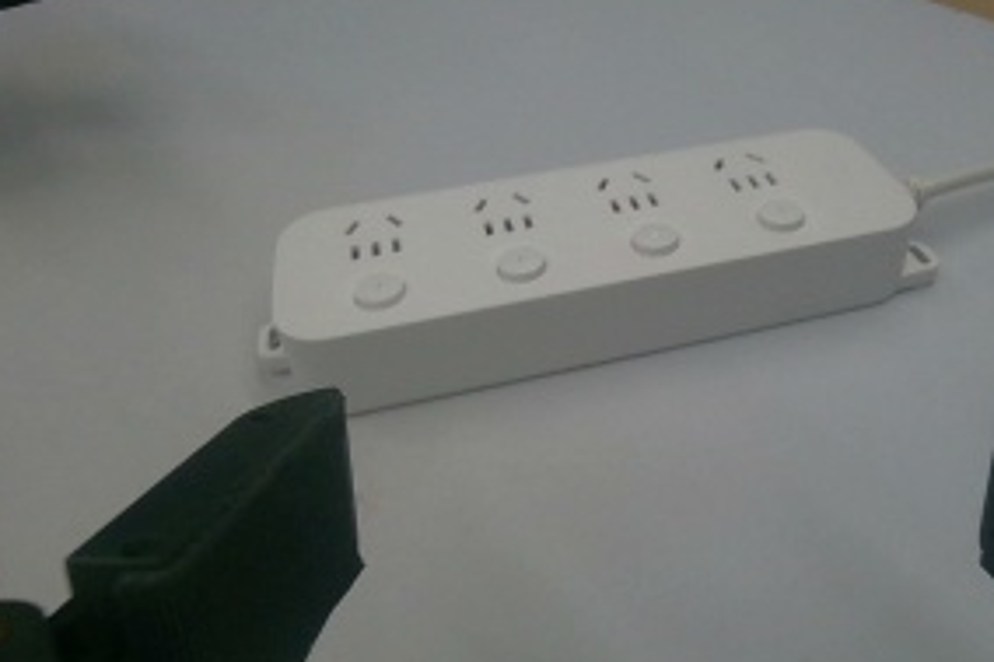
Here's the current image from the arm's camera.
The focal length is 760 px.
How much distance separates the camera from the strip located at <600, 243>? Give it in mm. That's 232 millimeters.
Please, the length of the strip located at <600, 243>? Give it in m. I'd guess 0.20 meters.
